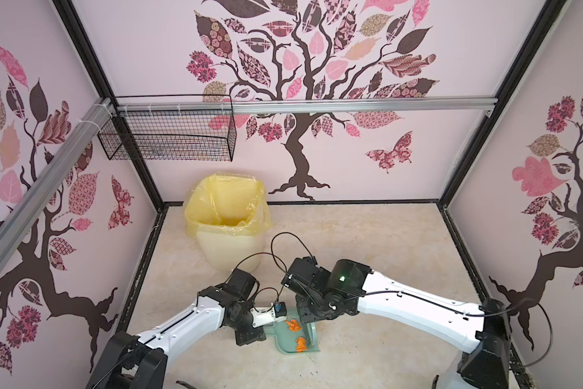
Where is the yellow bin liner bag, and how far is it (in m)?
(217, 203), 0.999 m
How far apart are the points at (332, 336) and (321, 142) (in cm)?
66.0
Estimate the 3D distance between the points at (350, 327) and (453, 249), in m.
0.500
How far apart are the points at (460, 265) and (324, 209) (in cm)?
53.4
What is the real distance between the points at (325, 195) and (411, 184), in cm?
34.8
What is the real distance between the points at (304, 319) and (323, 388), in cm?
27.4
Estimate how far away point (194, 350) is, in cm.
85.5
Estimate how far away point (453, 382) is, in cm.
55.3
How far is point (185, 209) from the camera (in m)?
0.857
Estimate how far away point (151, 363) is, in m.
0.426
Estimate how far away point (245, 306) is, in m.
0.814
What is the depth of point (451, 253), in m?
1.080
